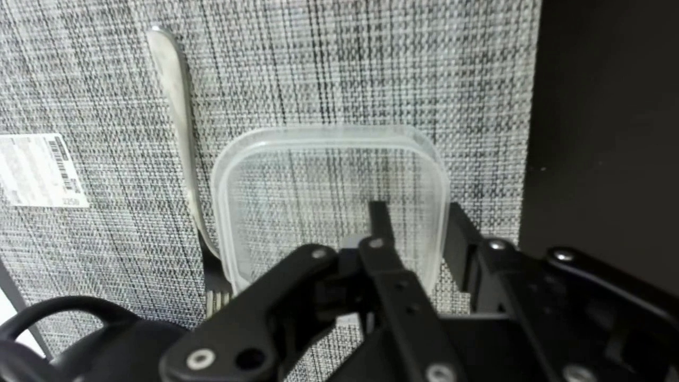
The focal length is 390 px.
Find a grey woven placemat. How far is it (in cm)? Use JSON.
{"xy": [423, 64], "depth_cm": 15.2}
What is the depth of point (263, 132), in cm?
18.2
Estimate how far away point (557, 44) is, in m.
0.139
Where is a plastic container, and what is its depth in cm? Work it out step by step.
Position in the image: (300, 176)
Edges: (214, 209), (447, 208)
Apparent size = √((447 − 214)² + (209 − 208)²) = 233 px
Real size ≈ 11.8 cm
Depth = focal length × real size / apparent size = 390 × 11.8 / 233 = 19.8 cm
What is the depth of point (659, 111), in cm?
14.0
